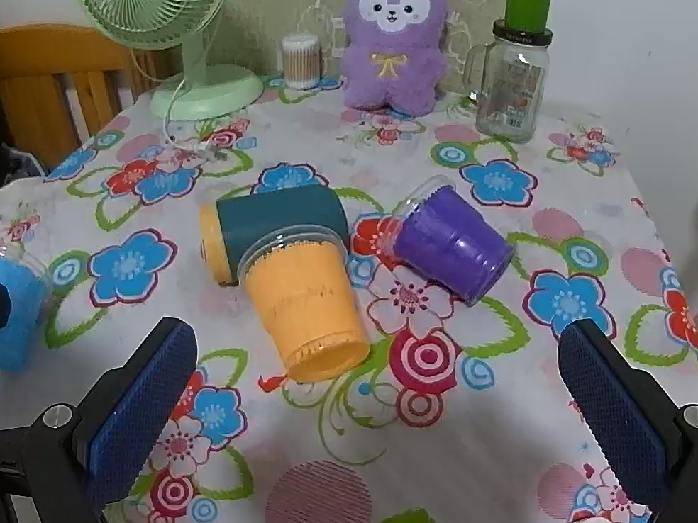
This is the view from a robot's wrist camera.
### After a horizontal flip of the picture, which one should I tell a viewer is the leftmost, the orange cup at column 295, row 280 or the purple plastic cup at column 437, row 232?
the purple plastic cup

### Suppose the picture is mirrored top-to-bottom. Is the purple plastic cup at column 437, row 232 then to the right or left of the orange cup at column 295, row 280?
right

